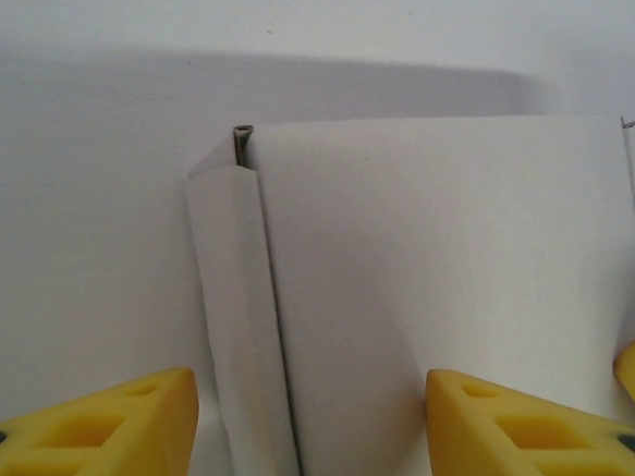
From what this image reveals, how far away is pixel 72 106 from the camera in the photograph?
10.0 centimetres

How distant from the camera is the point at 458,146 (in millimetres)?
108

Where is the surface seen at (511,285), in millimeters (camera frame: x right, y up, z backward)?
(52, -13, -116)

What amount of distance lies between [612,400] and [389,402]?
0.303ft

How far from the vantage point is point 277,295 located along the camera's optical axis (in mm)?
83

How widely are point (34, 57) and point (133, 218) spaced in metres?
0.04

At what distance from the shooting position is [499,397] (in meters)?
0.08

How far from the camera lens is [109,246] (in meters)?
0.10

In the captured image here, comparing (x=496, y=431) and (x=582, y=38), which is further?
(x=582, y=38)

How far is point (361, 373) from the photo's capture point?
90 mm

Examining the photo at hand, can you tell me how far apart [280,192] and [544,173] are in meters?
0.09

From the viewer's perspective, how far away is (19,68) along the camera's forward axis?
0.10 m

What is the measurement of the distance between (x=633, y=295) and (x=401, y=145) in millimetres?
111

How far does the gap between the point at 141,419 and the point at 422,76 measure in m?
0.14

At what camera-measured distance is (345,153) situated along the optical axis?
91 mm

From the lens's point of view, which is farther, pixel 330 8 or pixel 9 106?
pixel 330 8

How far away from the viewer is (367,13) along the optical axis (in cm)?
14.6

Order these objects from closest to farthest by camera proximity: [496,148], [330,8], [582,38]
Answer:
[496,148] < [330,8] < [582,38]

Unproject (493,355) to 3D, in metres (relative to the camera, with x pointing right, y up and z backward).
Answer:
(0.046, -0.030, -0.111)

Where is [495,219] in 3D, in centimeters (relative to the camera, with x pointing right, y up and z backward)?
(4.7, 0.5, -11.3)

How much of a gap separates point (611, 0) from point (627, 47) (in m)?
0.03

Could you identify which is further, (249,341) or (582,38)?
(582,38)

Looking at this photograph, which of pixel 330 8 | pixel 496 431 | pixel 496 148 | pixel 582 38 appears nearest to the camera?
pixel 496 431
